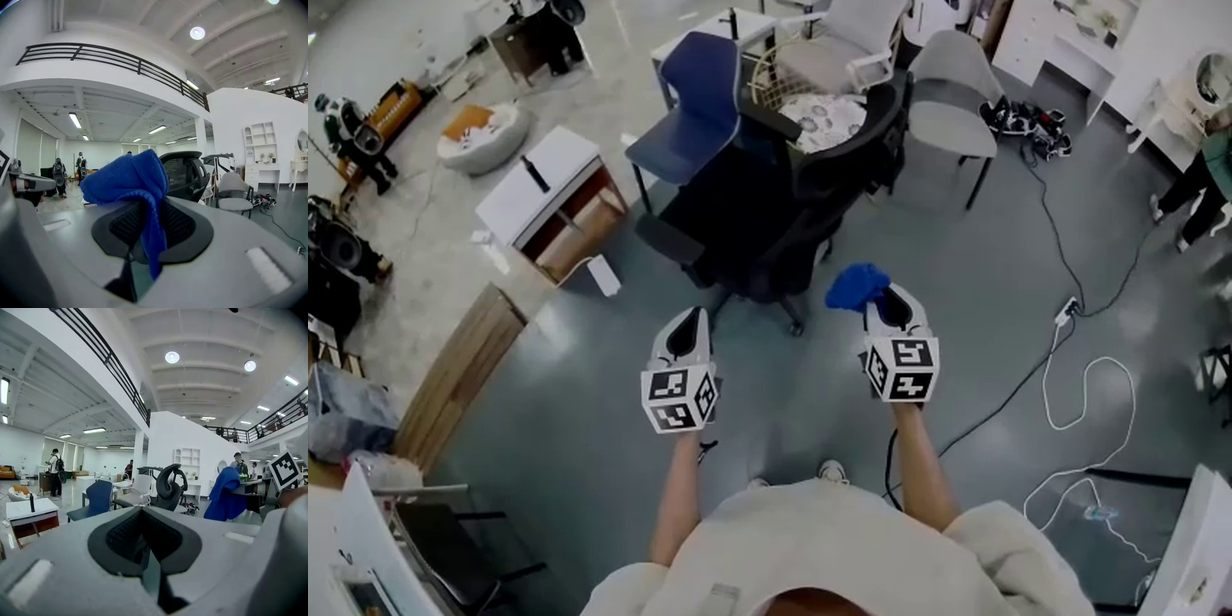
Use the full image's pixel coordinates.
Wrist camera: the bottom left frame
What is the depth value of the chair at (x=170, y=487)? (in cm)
47.7cm or so.
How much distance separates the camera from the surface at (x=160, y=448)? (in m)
Maybe 3.798m.
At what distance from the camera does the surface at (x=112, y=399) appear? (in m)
1.577m or so.
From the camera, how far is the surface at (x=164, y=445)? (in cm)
Approximately 377.8cm.
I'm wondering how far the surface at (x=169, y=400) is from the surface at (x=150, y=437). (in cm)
It's about 330.1cm.
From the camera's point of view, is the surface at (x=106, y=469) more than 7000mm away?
no
